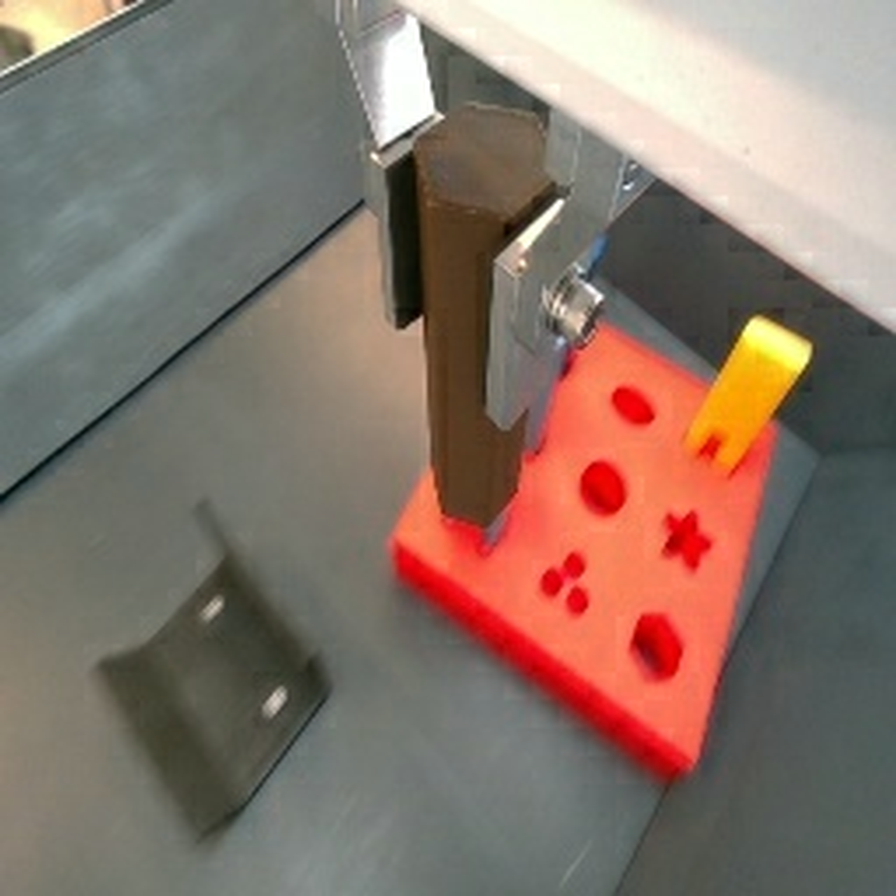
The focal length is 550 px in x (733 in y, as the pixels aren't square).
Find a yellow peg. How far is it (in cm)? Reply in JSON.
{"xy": [768, 358], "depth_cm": 35.9}
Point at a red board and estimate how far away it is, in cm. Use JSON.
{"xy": [614, 575], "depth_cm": 39.4}
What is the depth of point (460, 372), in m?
0.253
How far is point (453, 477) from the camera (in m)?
0.340
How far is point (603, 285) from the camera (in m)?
0.575
